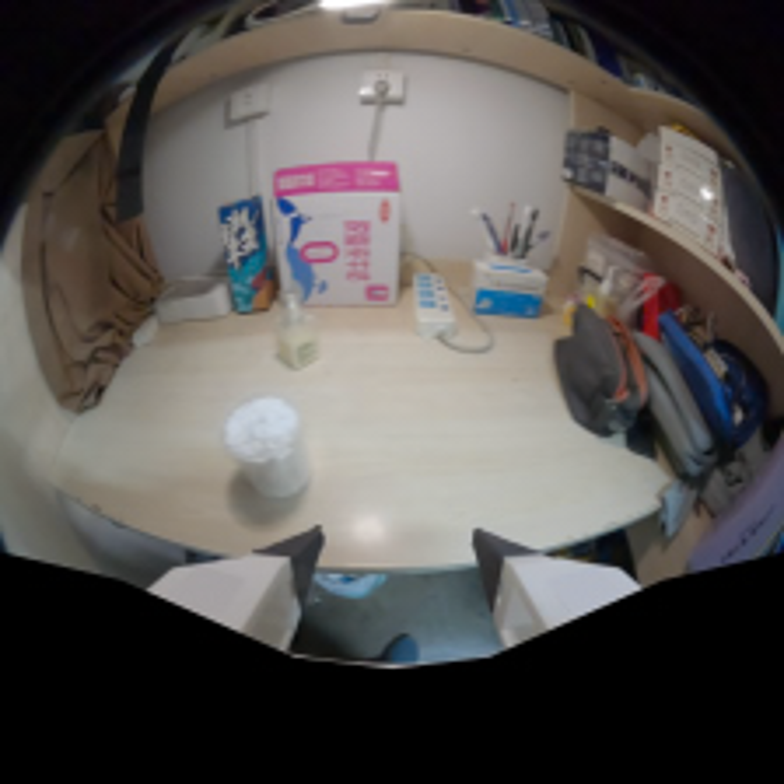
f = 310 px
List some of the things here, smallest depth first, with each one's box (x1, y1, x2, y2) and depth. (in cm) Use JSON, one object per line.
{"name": "gray pouch", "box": [553, 304, 648, 438], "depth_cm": 32.5}
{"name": "small glass bottle", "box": [276, 290, 318, 368], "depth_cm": 39.5}
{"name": "blue carton", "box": [217, 196, 273, 312], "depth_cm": 43.2}
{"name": "white box", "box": [273, 161, 399, 304], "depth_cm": 45.9}
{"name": "white power strip", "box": [413, 273, 455, 340], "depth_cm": 49.0}
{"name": "white box", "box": [154, 276, 231, 326], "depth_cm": 51.7}
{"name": "blue and white box", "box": [472, 259, 550, 318], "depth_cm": 52.8}

